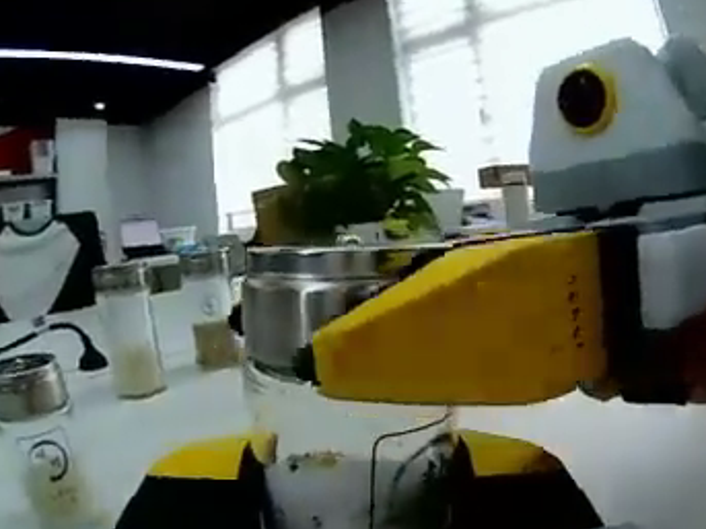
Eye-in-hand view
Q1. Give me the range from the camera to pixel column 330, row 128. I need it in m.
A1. 3.17 m

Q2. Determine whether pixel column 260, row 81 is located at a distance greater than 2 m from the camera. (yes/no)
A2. Yes

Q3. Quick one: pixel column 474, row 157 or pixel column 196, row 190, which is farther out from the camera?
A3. Pixel column 196, row 190

